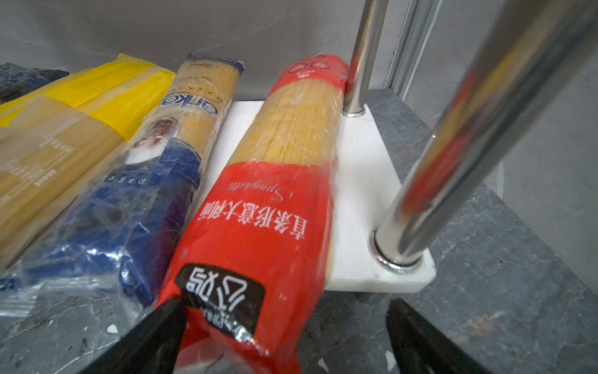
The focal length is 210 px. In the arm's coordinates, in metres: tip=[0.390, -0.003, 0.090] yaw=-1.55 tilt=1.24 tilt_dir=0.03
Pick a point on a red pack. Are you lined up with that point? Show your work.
Red pack: pixel (284, 210)
Going straight down, the gripper lands at: (284, 306)
Gap right in the image: about 0.001 m
Gap up in the image: about 0.031 m
Image right, in the arm's axes = (cos(yaw), sin(yaw)) = (cos(-1.55), sin(-1.55)) = (0.021, -1.000)
Image up, in the arm's axes = (-sin(yaw), cos(yaw)) = (1.000, 0.021)
Move = gap right * image right + gap up * image up = 0.001 * (0.021, -1.000) + 0.031 * (1.000, 0.021) = (0.031, 0.000) m
New position = tip + move = (0.390, -0.003) + (0.031, 0.000) = (0.421, -0.003) m
Length of the move = sqrt(0.031^2 + 0.000^2) = 0.031 m
Lined up (within 0.02 m)? 0.031 >= 0.02, so no
